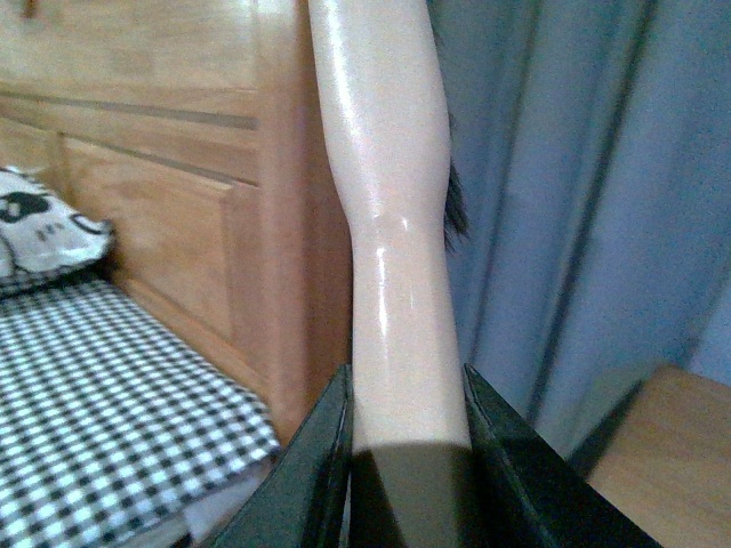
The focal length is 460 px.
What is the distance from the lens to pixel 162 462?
0.436 m

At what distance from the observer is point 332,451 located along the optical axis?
72mm

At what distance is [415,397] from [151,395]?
0.522 m

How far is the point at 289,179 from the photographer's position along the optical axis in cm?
40.3

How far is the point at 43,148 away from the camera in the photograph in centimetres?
81.4

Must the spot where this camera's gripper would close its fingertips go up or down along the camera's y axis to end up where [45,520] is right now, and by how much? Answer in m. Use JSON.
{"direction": "down", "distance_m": 0.179}

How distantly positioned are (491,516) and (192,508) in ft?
1.320

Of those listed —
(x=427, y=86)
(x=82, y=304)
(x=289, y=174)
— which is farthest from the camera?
(x=82, y=304)

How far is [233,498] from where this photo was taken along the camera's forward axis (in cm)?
41.6

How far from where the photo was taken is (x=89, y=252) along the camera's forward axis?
717mm

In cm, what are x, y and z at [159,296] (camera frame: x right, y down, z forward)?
(-28.5, 2.3, 62.8)

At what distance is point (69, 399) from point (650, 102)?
757 mm

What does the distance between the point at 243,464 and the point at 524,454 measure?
0.430 meters

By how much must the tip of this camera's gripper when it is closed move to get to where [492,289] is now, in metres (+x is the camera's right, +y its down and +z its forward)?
(0.206, -0.006, 0.663)

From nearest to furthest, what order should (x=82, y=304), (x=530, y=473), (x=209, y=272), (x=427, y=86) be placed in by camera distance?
1. (x=530, y=473)
2. (x=427, y=86)
3. (x=209, y=272)
4. (x=82, y=304)

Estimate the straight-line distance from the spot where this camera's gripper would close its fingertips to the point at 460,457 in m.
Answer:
0.023

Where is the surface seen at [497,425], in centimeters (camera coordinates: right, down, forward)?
(2.3, 2.5, 7.7)

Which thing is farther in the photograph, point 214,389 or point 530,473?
point 214,389

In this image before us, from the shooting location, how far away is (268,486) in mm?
66

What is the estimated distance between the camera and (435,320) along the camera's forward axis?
0.093m

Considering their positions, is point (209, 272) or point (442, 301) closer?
point (442, 301)

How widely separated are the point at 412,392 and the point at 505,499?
0.023 m

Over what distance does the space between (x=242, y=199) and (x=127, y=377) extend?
27.3cm

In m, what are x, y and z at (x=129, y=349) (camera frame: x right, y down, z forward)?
(-0.319, 0.095, 0.612)

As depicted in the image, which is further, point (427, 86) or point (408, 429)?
point (427, 86)

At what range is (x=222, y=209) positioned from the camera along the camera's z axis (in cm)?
50.4

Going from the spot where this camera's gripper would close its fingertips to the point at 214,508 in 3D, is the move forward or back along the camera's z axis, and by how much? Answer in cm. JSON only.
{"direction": "forward", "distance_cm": 30.4}
